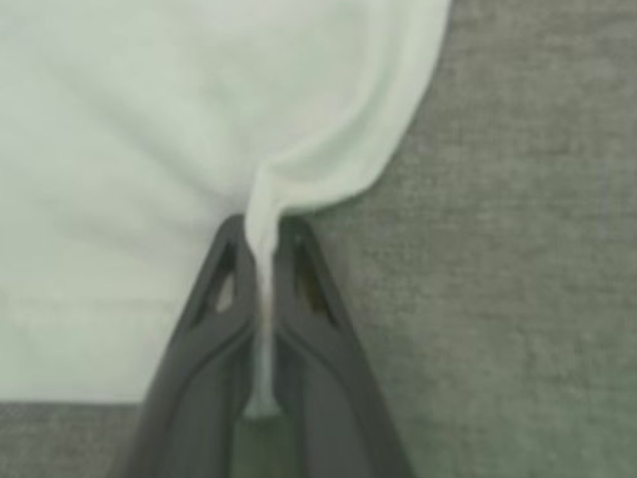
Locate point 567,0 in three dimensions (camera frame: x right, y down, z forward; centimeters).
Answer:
(3.4, -3.3, 8.4)

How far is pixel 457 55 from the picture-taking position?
85mm

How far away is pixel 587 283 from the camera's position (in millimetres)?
81

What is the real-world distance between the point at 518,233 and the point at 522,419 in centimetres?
2.4

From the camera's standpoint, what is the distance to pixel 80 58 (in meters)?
0.09

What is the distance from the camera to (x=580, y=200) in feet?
0.27

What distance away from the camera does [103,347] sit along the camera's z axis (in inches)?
3.42

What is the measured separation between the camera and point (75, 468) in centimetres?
8.4

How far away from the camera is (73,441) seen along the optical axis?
8.5 cm

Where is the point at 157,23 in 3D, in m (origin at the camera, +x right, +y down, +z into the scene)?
(-0.024, -0.033, 0.089)

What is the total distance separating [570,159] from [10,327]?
0.268 ft

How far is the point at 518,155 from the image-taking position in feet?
0.27

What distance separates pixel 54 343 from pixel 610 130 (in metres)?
0.08

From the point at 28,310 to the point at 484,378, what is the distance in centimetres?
6.4

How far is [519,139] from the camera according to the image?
0.08 metres

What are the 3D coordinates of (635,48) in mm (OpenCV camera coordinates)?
(42, -25, 83)

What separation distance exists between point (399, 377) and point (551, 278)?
23mm

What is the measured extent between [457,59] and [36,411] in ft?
0.25
